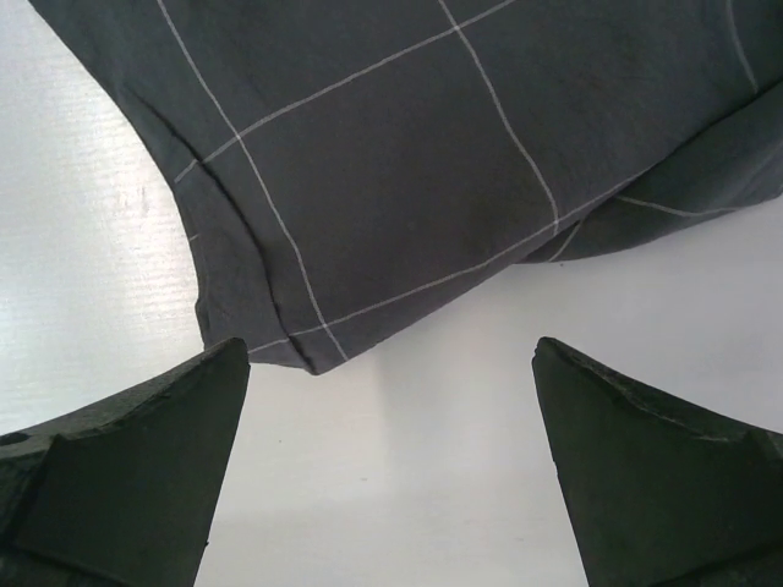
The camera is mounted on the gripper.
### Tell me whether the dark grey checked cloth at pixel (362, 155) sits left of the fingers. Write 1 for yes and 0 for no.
1

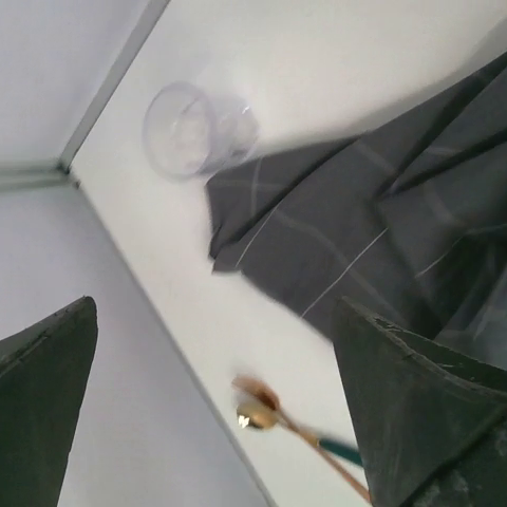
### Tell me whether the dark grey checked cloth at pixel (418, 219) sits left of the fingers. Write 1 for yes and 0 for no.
0

